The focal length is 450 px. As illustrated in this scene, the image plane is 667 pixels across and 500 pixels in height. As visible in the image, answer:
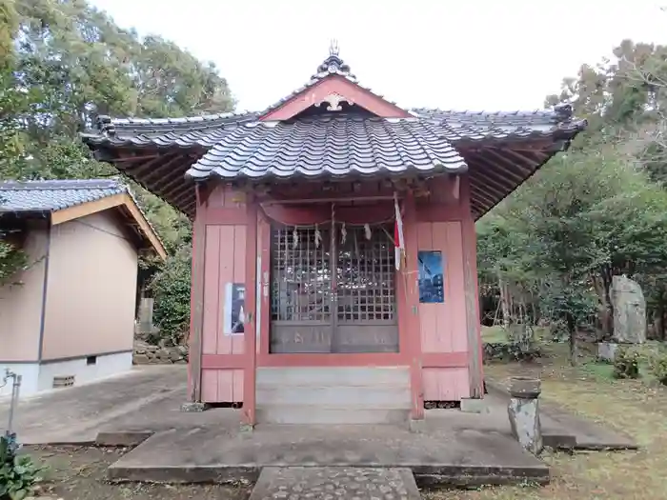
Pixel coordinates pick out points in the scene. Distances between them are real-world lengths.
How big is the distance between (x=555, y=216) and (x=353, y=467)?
10.8 meters

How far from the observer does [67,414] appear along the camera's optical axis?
20.3ft

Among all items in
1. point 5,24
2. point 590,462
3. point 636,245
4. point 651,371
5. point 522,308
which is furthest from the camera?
point 522,308

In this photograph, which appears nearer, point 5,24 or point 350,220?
point 350,220

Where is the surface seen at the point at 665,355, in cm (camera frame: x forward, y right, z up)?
(921, 678, -216)

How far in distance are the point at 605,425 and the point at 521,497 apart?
2957mm

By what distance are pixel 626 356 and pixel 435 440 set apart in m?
7.42

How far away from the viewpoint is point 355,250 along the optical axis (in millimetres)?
5758

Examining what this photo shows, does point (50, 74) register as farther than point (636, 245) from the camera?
Yes

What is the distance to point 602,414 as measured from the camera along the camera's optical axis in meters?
6.21

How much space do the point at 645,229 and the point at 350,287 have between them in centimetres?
1054

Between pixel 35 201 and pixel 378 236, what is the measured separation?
7301 millimetres

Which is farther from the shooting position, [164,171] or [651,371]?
[651,371]

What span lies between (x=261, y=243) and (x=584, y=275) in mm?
11161

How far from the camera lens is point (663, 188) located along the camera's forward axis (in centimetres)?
1597

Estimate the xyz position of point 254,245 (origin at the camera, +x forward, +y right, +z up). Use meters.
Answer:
(4.86, -0.85, 0.05)

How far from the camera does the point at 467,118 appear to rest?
21.0 ft

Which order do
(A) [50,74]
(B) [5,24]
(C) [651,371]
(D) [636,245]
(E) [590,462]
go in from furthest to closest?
(A) [50,74]
(D) [636,245]
(C) [651,371]
(B) [5,24]
(E) [590,462]

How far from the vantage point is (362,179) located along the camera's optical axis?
4371 millimetres

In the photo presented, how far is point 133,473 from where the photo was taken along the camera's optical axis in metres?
3.68

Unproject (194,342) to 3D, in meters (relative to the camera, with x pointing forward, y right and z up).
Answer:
(5.72, -1.76, -1.17)

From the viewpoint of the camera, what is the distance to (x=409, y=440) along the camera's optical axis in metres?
4.30

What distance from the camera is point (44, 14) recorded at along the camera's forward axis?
17.8m
